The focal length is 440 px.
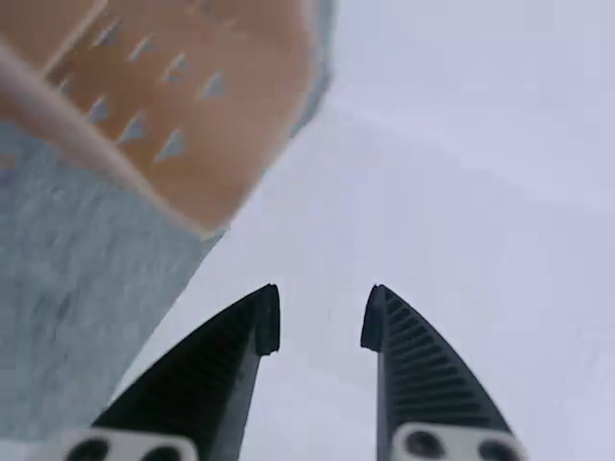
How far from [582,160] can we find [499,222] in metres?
0.11

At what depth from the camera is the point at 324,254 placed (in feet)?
1.65

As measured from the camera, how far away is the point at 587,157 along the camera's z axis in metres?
0.49

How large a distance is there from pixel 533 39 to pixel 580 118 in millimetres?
102

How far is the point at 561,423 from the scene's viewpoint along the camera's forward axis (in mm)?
432

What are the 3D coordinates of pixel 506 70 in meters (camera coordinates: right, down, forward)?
(0.235, -0.180, 0.507)

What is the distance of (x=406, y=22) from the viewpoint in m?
0.53

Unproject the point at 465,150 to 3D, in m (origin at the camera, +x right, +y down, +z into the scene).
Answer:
(0.197, -0.092, 0.532)

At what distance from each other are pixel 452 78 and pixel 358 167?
15.4cm

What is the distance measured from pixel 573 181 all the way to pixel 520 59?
151mm

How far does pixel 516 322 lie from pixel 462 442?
1.462 feet

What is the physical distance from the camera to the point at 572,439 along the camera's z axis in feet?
1.40

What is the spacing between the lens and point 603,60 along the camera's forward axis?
46.3 centimetres

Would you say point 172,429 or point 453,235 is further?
point 453,235

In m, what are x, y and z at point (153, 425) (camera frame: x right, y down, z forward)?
(-0.027, 0.036, 0.080)

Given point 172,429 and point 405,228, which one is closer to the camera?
point 172,429

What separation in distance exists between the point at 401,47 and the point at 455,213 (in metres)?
0.21

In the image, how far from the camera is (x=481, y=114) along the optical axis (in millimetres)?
526

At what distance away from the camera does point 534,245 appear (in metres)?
0.49

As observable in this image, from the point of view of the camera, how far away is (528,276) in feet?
1.58
